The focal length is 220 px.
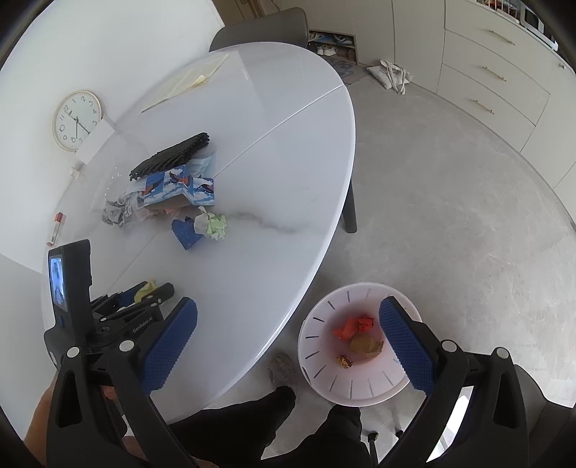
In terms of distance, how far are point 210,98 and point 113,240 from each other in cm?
38.1

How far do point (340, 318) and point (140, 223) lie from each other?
540mm

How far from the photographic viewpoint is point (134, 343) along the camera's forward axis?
6.3 cm

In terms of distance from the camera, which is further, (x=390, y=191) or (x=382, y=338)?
(x=390, y=191)

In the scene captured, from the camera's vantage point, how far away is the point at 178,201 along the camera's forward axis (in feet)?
0.85

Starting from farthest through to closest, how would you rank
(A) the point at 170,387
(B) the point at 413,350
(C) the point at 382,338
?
(C) the point at 382,338 → (A) the point at 170,387 → (B) the point at 413,350

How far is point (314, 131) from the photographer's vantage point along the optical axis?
11.60 inches

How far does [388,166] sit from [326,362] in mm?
1031

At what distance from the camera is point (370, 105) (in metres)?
1.30

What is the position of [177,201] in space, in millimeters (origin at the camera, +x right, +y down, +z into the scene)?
(-140, -46, 257)

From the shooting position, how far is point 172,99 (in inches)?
20.14

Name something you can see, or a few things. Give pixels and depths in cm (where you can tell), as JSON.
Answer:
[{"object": "white trash bin", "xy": [324, 370], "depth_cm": 44.2}, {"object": "chair", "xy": [262, 28]}]

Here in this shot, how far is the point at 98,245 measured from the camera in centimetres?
35.2

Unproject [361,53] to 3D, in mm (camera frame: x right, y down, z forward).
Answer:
(654, -1623, 1384)

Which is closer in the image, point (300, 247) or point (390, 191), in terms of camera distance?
point (300, 247)

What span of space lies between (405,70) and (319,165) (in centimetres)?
176.5

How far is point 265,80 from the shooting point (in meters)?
0.40

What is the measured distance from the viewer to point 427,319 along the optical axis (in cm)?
77.3
